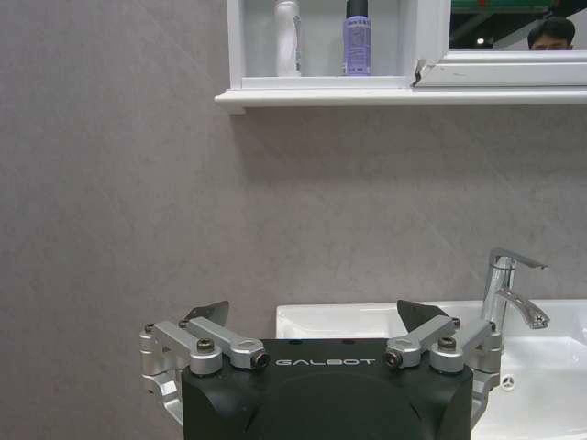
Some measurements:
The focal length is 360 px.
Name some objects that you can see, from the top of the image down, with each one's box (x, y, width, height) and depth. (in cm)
white bottle: [275, 0, 26, 77], 55.4 cm
purple bottle: [343, 0, 28, 76], 55.3 cm
mirror: [449, 0, 138, 50], 56.2 cm
white wall cabinet: [216, 0, 371, 114], 54.2 cm
chrome faucet: [482, 248, 67, 85], 61.2 cm
white sink: [276, 300, 311, 140], 61.4 cm

